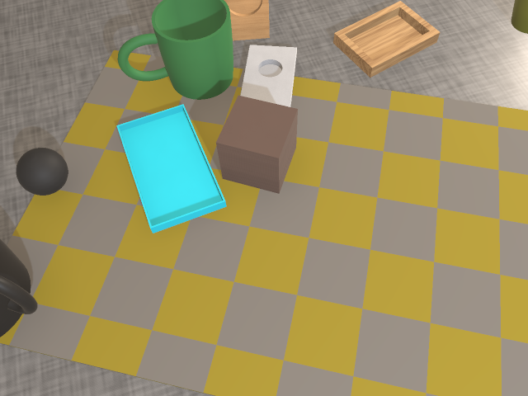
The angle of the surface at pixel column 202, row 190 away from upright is 90°.
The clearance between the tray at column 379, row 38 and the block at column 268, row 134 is 12.2cm.
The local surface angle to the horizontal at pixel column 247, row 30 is 90°.
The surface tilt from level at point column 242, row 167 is 90°.
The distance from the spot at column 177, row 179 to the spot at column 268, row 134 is 10.1cm.
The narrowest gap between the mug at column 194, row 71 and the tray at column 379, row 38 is 11.7cm.
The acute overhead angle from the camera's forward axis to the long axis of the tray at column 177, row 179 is 20°.
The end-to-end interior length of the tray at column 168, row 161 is 12.0cm.
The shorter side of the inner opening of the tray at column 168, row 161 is 6.5cm.
